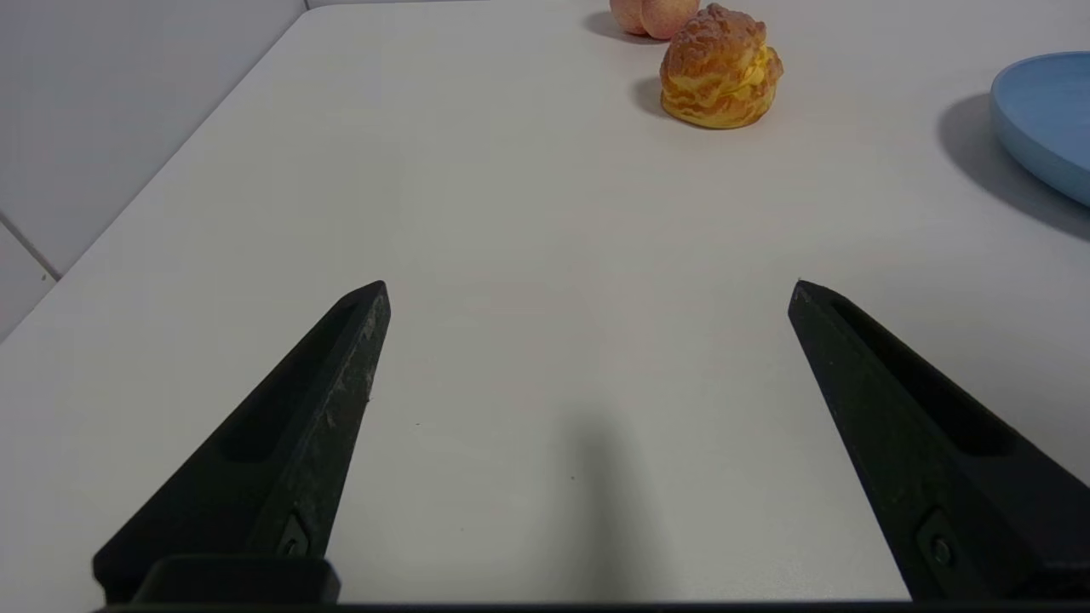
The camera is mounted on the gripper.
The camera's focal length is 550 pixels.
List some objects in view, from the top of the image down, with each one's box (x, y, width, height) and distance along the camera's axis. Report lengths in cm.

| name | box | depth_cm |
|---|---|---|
| golden brown bread bun | [660, 3, 123, 126] | 32.6 |
| blue plate | [990, 52, 100, 154] | 34.3 |

